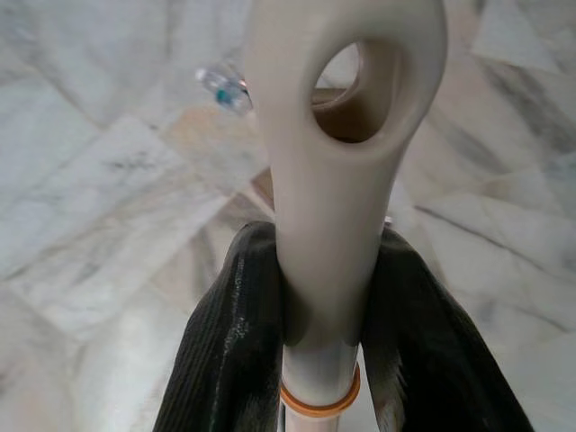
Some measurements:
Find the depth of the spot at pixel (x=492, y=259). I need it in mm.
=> 797 mm.
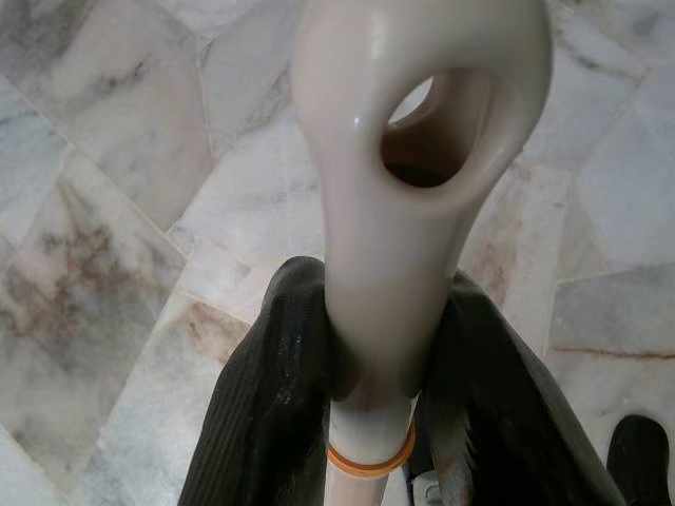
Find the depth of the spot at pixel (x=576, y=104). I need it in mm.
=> 715 mm.
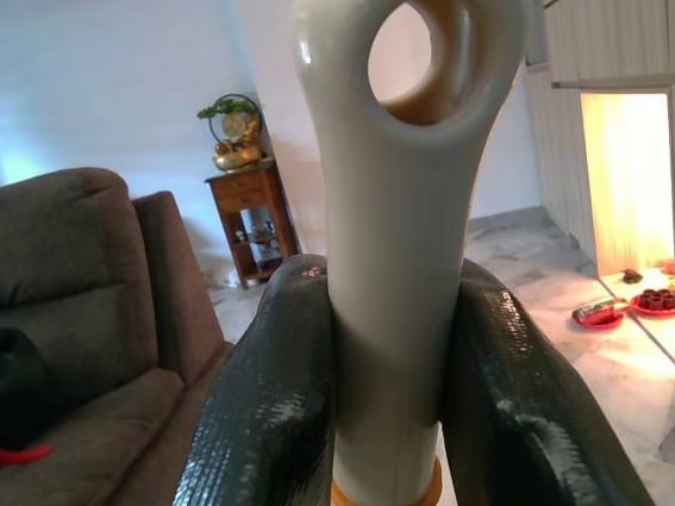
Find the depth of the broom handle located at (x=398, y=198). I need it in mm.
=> 61 mm.
